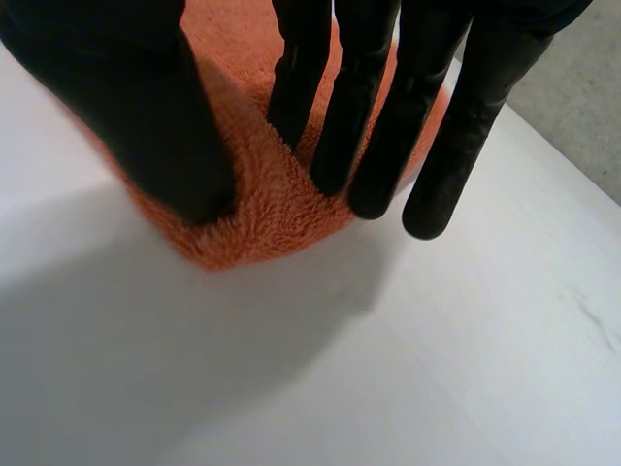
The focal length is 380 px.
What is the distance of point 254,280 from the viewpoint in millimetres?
131

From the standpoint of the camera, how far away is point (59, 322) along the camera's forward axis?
0.096 meters

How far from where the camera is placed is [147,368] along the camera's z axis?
10.0 cm

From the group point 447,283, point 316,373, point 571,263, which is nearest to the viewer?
point 316,373

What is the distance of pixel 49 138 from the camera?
0.125 metres

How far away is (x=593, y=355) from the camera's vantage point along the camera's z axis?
214 mm

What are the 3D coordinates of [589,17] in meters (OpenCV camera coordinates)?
(0.364, -0.273, 0.489)

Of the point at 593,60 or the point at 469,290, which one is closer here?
the point at 469,290

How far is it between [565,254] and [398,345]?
0.216 meters

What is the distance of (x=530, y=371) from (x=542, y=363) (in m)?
0.014

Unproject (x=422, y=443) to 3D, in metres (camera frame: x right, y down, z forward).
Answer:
(0.038, 0.070, 0.124)

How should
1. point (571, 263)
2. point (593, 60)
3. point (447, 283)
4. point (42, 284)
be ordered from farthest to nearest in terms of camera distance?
point (593, 60)
point (571, 263)
point (447, 283)
point (42, 284)

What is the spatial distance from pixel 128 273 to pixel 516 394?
0.530ft

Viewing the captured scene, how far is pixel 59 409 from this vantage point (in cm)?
8.5

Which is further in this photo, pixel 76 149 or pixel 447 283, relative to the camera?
pixel 447 283

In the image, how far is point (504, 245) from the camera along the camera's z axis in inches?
9.59

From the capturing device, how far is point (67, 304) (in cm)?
10.0

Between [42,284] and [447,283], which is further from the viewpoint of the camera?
[447,283]

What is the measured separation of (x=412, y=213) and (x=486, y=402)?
89 millimetres

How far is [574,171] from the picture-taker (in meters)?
0.522

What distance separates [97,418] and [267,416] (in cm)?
4.2

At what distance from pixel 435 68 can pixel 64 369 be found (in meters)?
0.131

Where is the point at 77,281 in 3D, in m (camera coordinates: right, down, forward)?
(-0.063, 0.014, 0.104)
